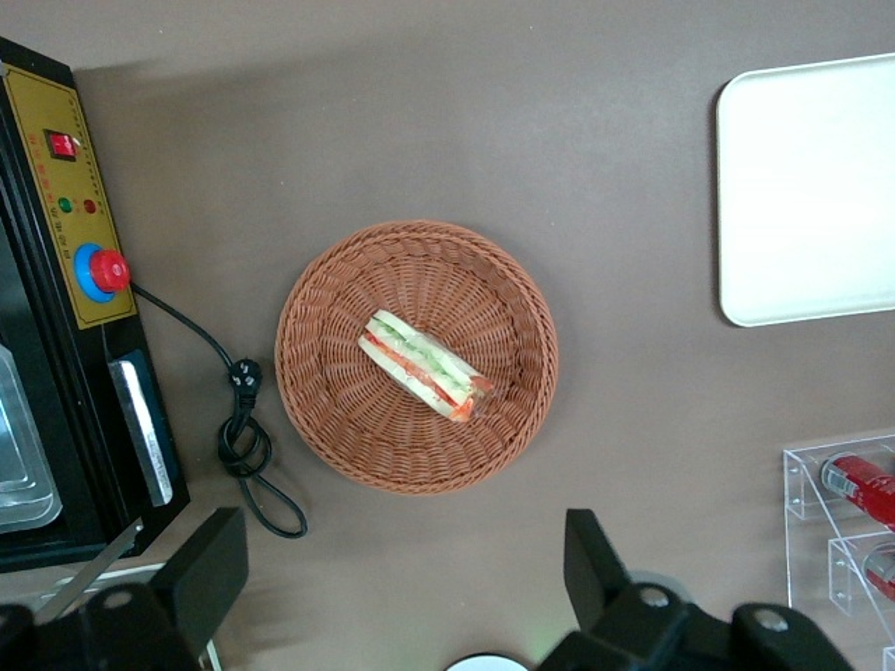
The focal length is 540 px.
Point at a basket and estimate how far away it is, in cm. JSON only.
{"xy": [336, 406], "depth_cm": 61.1}
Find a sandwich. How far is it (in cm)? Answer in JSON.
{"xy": [424, 366], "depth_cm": 51.8}
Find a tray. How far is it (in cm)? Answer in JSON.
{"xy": [811, 196], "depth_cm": 57.8}
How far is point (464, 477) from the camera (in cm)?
58.9
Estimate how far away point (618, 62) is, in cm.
55.2
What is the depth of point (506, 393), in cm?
60.9
